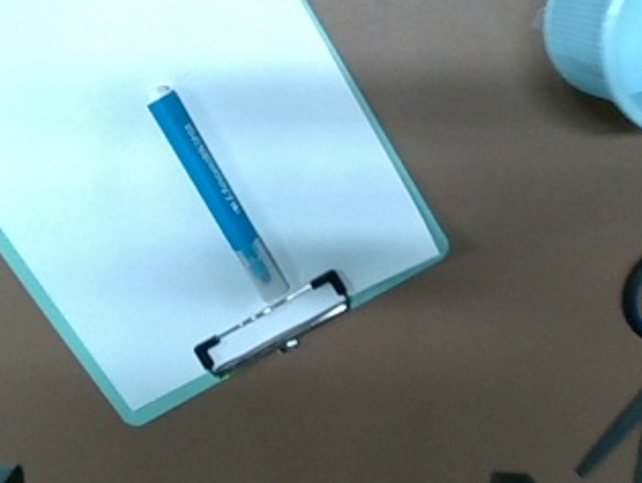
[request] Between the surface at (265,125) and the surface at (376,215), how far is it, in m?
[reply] 0.078m
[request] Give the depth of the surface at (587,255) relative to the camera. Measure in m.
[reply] 0.449m
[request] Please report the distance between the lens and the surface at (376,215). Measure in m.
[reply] 0.440m
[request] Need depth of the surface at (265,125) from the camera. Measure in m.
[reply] 0.426m
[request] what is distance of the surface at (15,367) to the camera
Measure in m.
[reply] 0.473m
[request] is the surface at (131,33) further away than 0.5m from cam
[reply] no
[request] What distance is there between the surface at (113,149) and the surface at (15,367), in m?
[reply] 0.149m
